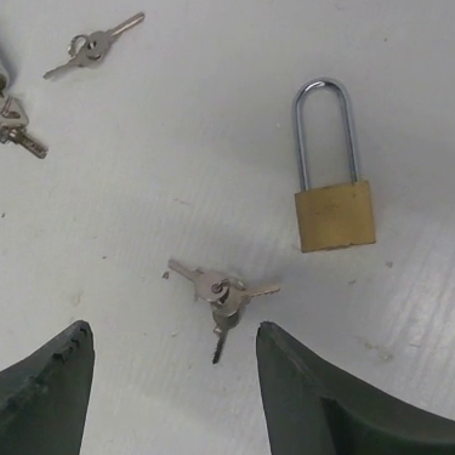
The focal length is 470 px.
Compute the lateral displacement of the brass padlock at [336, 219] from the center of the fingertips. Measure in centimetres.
6.5 cm to the right.
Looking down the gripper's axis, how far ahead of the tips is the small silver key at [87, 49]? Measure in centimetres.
About 15.6 cm, forward only.
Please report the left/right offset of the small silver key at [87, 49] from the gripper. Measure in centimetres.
For the small silver key at [87, 49]: 4.5 cm to the left.
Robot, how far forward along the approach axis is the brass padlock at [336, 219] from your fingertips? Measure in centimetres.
5.9 cm along the approach axis.
